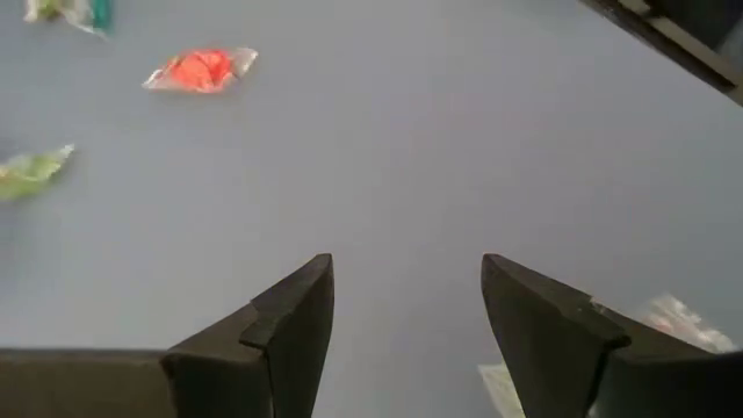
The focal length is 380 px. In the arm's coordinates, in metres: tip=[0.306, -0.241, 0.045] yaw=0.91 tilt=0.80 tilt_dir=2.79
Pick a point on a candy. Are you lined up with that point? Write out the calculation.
Candy: pixel (202, 70)
Going straight down, the gripper lands at: (437, 306)
Error right in the image ≈ -0.143 m
Error up in the image ≈ 0.160 m
Image right, in the arm's axes = (cos(yaw), sin(yaw)) = (cos(0.91), sin(0.91)) = (0.614, 0.790)
Image up, in the arm's axes = (-sin(yaw), cos(yaw)) = (-0.790, 0.614)
Move = error right × image right + error up × image up = -0.143 × (0.614, 0.790) + 0.160 × (-0.790, 0.614) = (-0.214, -0.015) m
Goal = tip + move = (0.306, -0.241) + (-0.214, -0.015) = (0.092, -0.256) m
Distance to move = √((-0.214)² + (-0.015)²) = 0.215 m
Lined up (within 0.02 m)? 0.215 ≥ 0.02, so no
